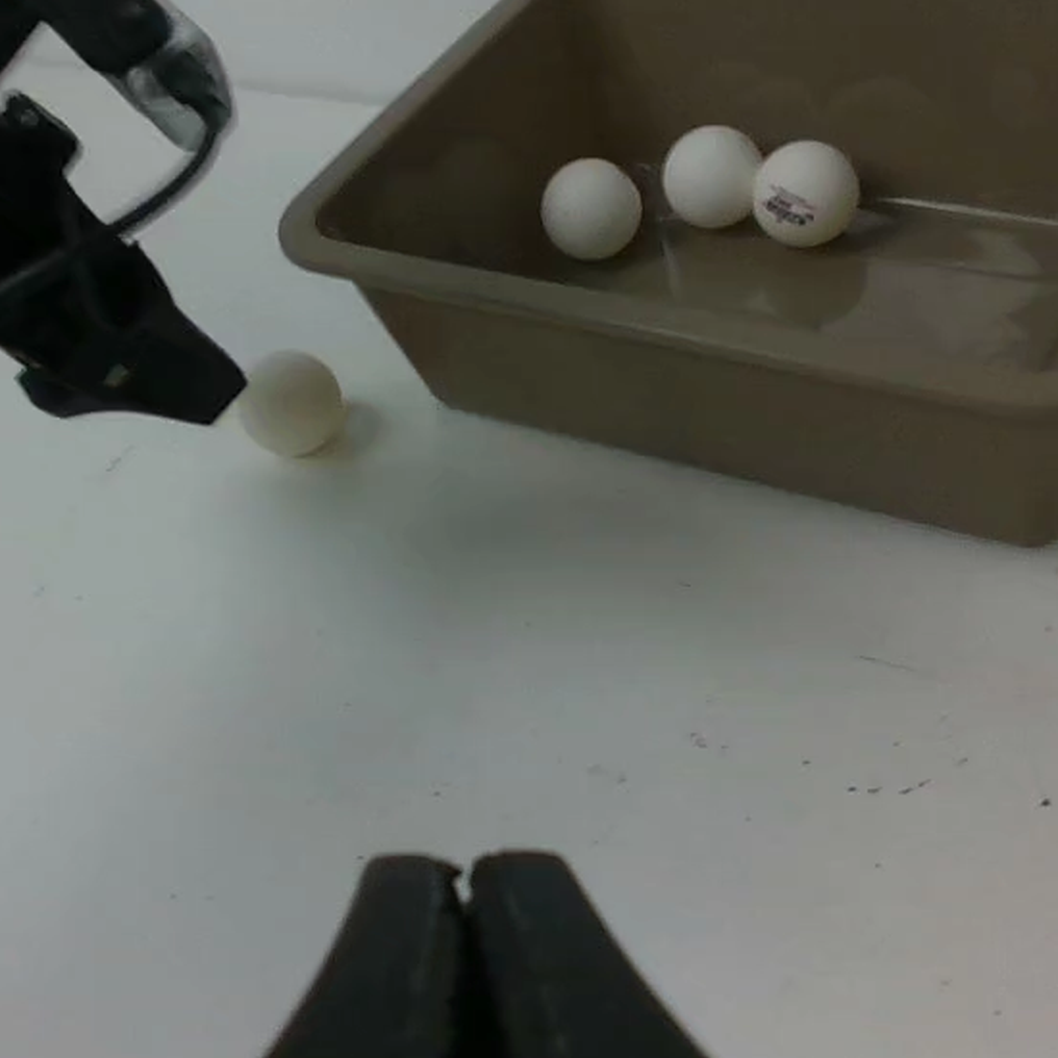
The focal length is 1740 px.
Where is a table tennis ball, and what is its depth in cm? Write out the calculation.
Pixel: (593, 197)
Endpoints: (555, 175), (625, 245)
Size in the image = √((625 − 555)² + (245 − 175)²) = 99 px
Real size ≈ 4.0 cm
Depth = focal length × real size / size in the image = 1740 × 4.0 / 99 = 70.3 cm
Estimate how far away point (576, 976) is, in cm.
9.7
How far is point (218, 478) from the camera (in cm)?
67.7
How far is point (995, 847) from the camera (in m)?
0.476
